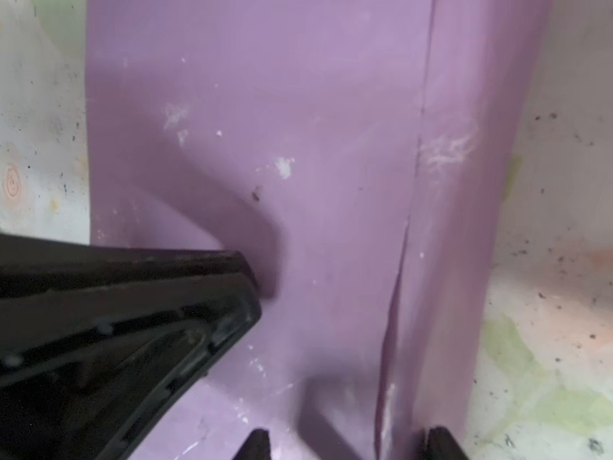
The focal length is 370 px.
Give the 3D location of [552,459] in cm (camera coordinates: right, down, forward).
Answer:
(9.6, 8.3, 12.8)

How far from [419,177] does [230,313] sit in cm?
5.6

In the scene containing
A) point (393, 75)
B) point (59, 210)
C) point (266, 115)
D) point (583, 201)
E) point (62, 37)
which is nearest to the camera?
point (393, 75)

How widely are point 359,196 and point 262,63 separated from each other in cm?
4.1

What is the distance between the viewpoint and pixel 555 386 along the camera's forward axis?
12.6cm

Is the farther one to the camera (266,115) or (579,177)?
(579,177)

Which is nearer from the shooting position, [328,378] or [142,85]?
[328,378]

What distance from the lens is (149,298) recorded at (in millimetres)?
86

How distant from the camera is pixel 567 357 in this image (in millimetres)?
124

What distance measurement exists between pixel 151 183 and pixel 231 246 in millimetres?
39

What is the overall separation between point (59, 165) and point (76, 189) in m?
0.031

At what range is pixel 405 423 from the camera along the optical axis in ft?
0.273

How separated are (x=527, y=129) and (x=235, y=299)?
0.116m

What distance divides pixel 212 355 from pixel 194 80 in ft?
0.236

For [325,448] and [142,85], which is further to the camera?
[142,85]

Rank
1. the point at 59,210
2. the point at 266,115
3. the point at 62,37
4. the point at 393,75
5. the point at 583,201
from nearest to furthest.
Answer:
the point at 393,75 → the point at 266,115 → the point at 583,201 → the point at 62,37 → the point at 59,210

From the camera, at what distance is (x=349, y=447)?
90mm

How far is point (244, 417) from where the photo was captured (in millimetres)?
113

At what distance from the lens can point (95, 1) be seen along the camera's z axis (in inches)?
5.39

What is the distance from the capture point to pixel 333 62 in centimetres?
8.3

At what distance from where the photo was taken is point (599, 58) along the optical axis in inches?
4.44

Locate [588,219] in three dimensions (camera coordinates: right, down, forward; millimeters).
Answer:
(99, -3, 117)

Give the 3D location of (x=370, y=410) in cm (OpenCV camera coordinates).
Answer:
(1.6, 4.1, 8.5)
